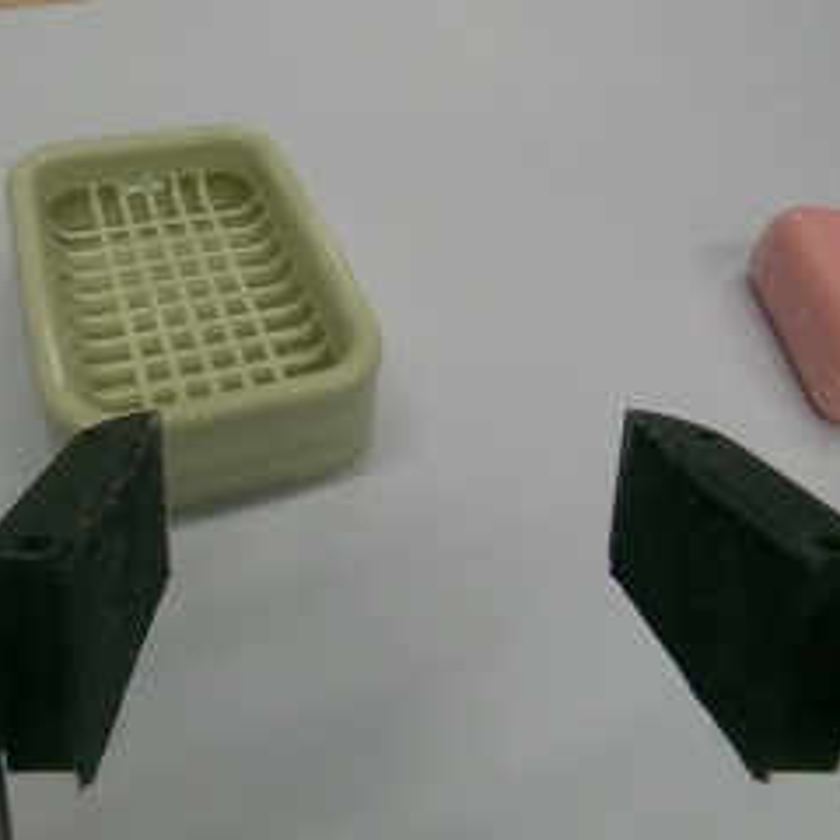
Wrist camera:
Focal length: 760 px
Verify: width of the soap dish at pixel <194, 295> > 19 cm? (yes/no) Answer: no
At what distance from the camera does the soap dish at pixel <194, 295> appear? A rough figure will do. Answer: 23 cm
